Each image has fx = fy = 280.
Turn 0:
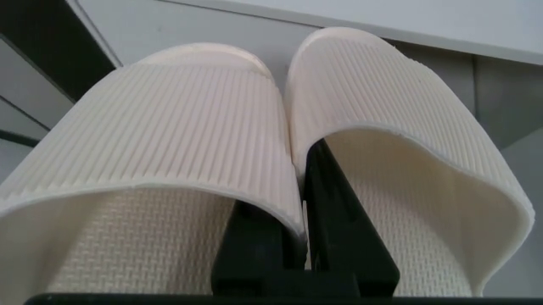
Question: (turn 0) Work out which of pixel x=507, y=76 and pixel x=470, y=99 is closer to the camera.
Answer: Pixel x=507, y=76 is closest.

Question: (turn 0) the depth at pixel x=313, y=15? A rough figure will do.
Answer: Approximately 32 centimetres.

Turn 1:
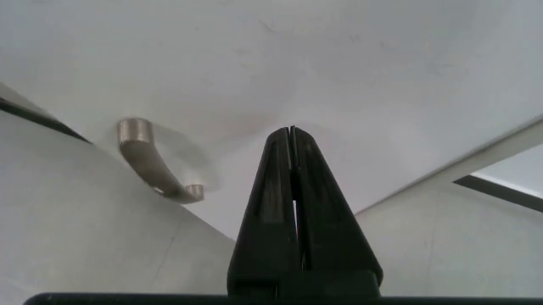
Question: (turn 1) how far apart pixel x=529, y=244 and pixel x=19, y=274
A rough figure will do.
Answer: It comes to 155 centimetres.

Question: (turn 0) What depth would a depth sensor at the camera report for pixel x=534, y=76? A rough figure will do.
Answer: About 34 centimetres.

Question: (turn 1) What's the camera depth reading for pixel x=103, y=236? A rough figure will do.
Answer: 91 centimetres, roughly.

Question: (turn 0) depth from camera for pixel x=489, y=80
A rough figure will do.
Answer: The camera is 43 centimetres from pixel x=489, y=80.

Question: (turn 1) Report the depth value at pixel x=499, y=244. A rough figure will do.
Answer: Looks like 81 centimetres.

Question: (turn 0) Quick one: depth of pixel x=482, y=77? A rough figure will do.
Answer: I'd estimate 46 centimetres.

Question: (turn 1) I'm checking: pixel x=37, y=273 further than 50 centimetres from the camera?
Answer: yes

